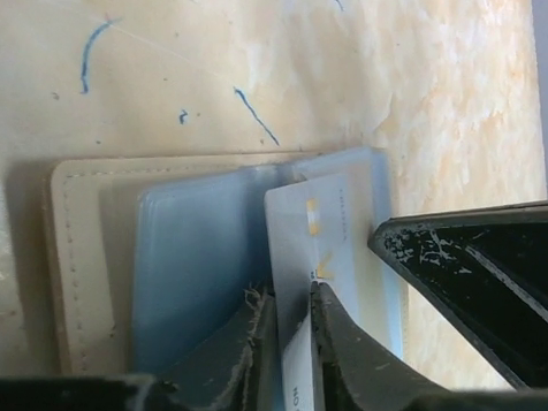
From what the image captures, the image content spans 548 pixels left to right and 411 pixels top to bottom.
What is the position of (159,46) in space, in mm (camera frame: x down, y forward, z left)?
(-39, 126, 28)

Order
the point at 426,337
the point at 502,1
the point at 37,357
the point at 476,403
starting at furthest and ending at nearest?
the point at 502,1 → the point at 426,337 → the point at 37,357 → the point at 476,403

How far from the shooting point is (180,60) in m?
0.131

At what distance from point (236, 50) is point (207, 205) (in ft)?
0.156

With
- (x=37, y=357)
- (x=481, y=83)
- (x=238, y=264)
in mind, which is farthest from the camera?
(x=481, y=83)

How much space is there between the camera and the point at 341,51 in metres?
0.190

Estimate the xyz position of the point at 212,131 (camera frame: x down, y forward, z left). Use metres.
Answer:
(-0.020, 0.140, 0.017)

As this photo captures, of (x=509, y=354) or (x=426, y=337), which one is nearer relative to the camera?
(x=509, y=354)

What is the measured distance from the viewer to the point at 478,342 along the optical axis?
0.161 m

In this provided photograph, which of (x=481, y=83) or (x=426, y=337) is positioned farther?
(x=481, y=83)

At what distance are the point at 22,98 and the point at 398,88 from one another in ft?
0.555

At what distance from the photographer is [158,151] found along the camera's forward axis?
0.413ft

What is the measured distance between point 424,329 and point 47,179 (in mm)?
207

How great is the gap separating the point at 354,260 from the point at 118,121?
104mm

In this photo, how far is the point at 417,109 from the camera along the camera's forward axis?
0.243 metres

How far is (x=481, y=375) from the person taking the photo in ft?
1.072

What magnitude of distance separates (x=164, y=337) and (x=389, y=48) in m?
0.162

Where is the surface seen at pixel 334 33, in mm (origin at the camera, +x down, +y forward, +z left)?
(-64, 187, -23)

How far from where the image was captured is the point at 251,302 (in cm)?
12.6

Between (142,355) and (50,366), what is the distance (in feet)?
0.067

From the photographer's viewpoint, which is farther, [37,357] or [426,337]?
[426,337]

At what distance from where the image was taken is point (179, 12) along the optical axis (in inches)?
5.14

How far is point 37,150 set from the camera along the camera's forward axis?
0.103m
